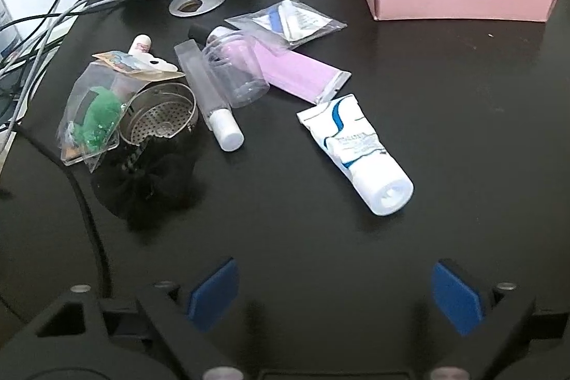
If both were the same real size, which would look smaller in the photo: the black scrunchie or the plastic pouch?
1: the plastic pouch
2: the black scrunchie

1

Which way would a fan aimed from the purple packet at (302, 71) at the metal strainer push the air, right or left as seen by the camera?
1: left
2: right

1

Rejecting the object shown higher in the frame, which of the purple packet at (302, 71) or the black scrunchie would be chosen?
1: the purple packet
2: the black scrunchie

2

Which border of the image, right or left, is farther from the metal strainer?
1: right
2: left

1

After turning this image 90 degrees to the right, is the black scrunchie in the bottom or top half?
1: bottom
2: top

2

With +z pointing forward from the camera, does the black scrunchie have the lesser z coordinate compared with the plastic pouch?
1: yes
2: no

1

